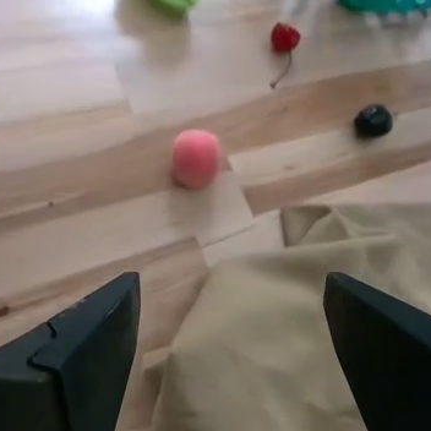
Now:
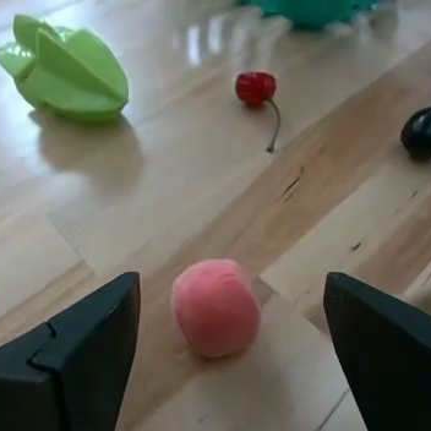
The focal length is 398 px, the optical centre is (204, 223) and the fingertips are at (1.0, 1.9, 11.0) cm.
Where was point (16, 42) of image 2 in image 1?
out of view
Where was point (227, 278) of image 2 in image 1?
[209, 144]
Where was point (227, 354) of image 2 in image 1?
[190, 184]
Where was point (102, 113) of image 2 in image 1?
[172, 4]
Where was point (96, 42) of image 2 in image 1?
out of view
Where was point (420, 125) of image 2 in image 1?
[370, 114]
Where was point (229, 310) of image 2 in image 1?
[201, 160]
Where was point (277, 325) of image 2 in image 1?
[224, 185]
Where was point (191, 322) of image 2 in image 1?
[179, 158]
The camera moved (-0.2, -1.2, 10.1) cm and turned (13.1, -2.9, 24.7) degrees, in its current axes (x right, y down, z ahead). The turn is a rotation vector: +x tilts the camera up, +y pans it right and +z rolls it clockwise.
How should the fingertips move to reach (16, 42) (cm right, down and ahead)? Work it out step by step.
Same point in image 1: out of view, so can't triangulate
Depth by eye ≈ 20.7 cm
Right of the camera ≈ -9.9 cm
Down from the camera ≈ -9.6 cm
From the fingertips = (right, down, depth) - fingertips = (-9.9, -9.6, 20.7) - (1.0, 1.9, 11.0) = (-10.9, -11.5, 9.7) cm
Between the fingers? no
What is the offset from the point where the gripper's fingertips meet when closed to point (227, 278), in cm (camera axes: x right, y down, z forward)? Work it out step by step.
Same point in image 1: (209, 144)
Lens distortion: small
Without the rotation = (209, 144) rotated by (-13.1, 2.9, -24.7) degrees = (215, 234)
Parallax in y = 234 - 278 = -44 px
Pixels from centre = 234 - 223 = 11 px
Depth = (focal length × move down - pixels from centre × move ahead) / parallax = (398 × (-1.2) - 11 × 10.1) / (-44) = (-477.6 - 111.1) / (-44) = -588.7 / (-44) = 13.4 cm
Right of the camera = (x - centre x) × depth / focal length = (227 - 204) × 13.4 / 398 = 0.8 cm
Down from the camera = (y - centre y) × depth / focal length = (278 - 223) × 13.4 / 398 = 1.9 cm
From the fingertips = (right, down, depth) - fingertips = (0.8, 1.9, 13.4) - (1.0, 1.9, 11.0) = (-0.2, 0.0, 2.4) cm
Between the fingers? no
